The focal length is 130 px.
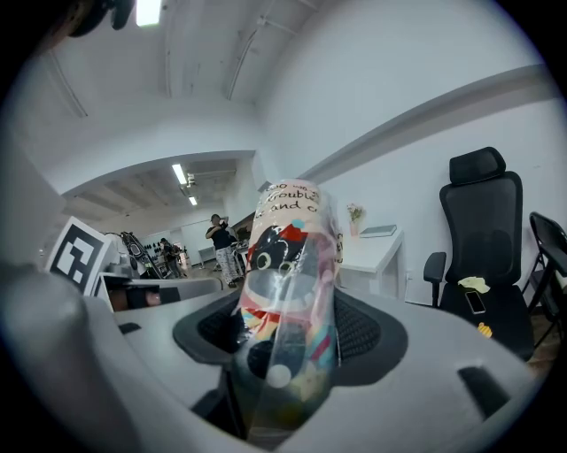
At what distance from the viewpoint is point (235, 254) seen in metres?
2.207

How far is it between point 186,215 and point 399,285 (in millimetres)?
6771

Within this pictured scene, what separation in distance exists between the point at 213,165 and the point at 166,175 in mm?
1734

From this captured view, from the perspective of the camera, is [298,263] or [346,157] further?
[346,157]

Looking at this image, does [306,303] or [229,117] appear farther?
[229,117]

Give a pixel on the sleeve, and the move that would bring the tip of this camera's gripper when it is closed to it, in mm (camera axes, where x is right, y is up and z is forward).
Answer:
(288, 293), offset (9, 19, -45)

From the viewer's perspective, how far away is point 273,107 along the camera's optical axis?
54.92 inches

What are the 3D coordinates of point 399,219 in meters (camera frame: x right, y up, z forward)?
(0.829, 0.026, 0.786)

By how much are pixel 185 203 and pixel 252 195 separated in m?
4.310

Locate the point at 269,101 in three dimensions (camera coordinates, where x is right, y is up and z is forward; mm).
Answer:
(-190, 1640, 1409)

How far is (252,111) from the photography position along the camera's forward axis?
171.1 centimetres

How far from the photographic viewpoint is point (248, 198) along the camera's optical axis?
3094 mm

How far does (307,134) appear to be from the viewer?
1106mm

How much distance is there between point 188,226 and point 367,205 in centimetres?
621.5

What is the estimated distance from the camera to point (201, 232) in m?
5.198

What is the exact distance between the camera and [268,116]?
1522mm

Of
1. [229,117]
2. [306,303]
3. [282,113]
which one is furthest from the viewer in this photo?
[229,117]

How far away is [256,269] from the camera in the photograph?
2.74 inches
